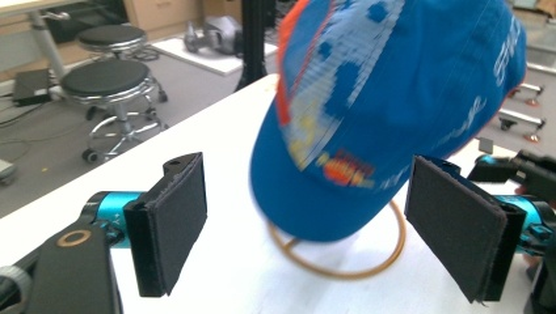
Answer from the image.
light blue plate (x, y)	not found
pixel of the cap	(394,98)
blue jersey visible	no
